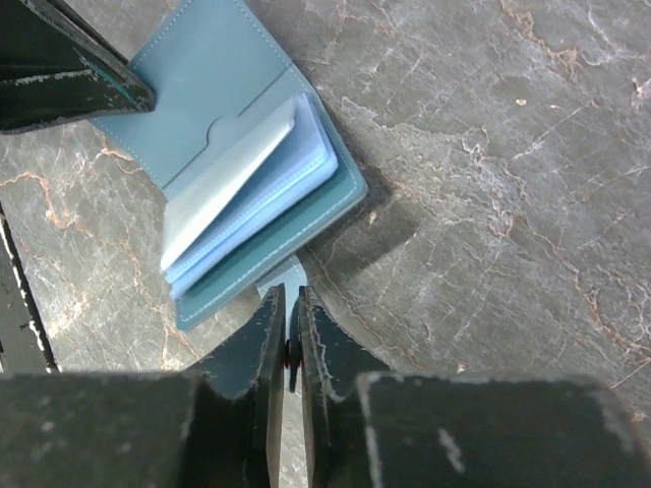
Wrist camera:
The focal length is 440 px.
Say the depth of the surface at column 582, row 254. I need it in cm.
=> 16.6
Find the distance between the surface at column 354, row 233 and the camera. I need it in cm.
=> 20.2
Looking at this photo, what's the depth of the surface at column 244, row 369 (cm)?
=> 7.8
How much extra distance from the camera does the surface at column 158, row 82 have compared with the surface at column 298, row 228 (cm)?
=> 5.7
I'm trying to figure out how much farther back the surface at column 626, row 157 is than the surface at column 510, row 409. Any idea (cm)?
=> 13.1
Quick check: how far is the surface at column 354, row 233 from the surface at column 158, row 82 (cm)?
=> 13.1
